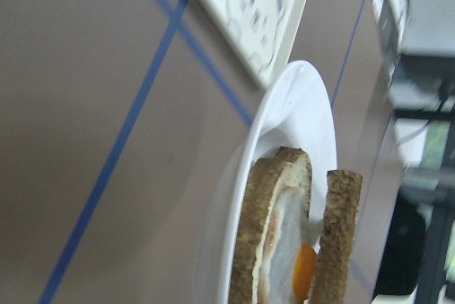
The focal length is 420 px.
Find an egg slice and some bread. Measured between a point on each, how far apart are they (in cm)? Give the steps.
Egg slice: pixel (274, 270), depth ~ 22.4 cm
Bread: pixel (341, 270), depth ~ 22.8 cm
Difference in the image plane ~ 3.8 cm
Depth difference = 22.8 - 22.4 = 0.4 cm
Straight-line distance = sqrt(difference in the image plane**2 + depth difference**2) = sqrt(3.8**2 + 0.4**2) = 3.8 cm
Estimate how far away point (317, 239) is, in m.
0.25
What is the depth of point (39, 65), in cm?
24.2
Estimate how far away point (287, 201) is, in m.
0.23
